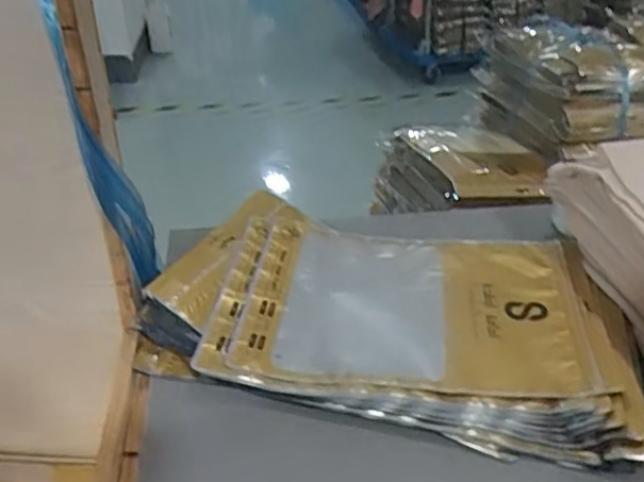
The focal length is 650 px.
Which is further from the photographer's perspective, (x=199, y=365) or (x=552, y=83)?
(x=552, y=83)

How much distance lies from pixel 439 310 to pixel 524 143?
74.1cm

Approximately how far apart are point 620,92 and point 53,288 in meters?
1.023

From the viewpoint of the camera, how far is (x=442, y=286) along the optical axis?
0.716m

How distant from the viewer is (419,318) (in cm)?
70.0

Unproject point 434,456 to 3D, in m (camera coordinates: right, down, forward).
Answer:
(0.098, 0.187, 0.554)

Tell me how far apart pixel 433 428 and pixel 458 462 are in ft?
0.113

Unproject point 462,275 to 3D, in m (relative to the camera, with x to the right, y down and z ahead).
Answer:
(0.160, 0.039, 0.733)

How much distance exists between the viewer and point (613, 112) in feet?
3.915

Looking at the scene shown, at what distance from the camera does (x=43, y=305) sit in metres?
0.704

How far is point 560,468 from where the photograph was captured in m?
0.538

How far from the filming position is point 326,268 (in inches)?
28.90

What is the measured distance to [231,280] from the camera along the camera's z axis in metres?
0.694

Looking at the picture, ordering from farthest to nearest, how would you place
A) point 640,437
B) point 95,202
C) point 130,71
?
point 130,71, point 95,202, point 640,437

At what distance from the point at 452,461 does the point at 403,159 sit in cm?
79.1

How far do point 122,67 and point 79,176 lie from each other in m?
2.269

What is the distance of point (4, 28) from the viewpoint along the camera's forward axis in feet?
1.511

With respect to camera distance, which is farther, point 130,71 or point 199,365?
point 130,71

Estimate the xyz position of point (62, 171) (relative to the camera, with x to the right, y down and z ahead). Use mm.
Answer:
(-223, -59, 560)

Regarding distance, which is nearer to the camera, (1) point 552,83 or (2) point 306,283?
(2) point 306,283

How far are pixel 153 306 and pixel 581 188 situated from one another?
486mm

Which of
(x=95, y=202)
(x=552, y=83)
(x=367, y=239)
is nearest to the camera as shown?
(x=95, y=202)

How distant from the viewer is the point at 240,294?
0.694 meters
